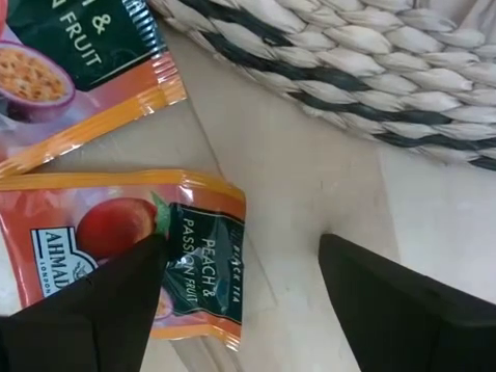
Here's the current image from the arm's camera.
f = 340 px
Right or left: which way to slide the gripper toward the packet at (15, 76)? left
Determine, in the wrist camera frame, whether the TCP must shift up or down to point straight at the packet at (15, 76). up
